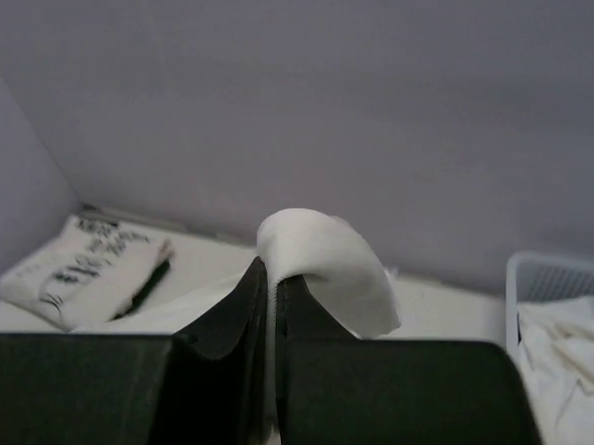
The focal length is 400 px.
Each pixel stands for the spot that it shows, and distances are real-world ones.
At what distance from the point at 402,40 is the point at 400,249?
0.367 m

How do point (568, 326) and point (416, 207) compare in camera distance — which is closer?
point (568, 326)

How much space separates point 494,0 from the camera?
41.1 cm

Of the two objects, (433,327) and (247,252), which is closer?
(433,327)

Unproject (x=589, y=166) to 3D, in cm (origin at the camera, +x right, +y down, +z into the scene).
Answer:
(37.2, -7.1, 49.9)

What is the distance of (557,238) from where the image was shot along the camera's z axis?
588 millimetres

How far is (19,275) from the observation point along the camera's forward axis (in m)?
0.747

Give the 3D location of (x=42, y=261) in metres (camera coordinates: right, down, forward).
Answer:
(-0.517, 0.079, 0.788)

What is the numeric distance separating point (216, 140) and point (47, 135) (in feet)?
1.376

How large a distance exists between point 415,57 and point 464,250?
1.114ft

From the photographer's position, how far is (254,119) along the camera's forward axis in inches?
24.37

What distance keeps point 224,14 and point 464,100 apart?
13.01 inches

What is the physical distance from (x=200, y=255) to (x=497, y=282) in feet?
1.861

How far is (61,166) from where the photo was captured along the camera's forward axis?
88.4 cm

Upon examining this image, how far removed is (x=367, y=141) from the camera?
1.901 ft

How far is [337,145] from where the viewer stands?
23.71 inches

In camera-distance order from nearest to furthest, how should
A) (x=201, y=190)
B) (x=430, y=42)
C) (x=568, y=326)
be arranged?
(x=430, y=42), (x=568, y=326), (x=201, y=190)

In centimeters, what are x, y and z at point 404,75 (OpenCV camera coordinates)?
(13.5, -18.5, 49.5)

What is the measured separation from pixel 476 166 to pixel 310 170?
0.824ft

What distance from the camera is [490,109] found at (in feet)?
1.605

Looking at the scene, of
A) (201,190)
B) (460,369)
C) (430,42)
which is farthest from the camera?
(201,190)

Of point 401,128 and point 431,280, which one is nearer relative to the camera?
point 401,128

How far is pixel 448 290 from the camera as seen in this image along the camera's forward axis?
707 mm
